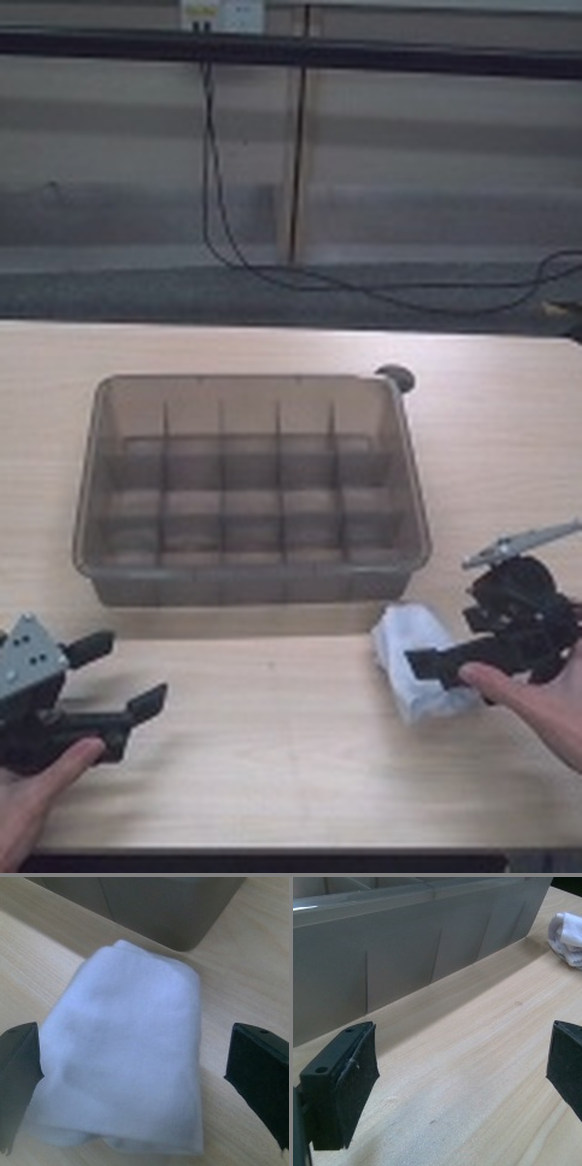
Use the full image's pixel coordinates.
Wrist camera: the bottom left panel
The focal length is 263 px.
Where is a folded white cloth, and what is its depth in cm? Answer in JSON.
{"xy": [127, 1044], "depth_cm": 13.0}
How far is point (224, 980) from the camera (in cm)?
15.2
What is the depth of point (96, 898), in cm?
15.9
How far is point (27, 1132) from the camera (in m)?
0.151
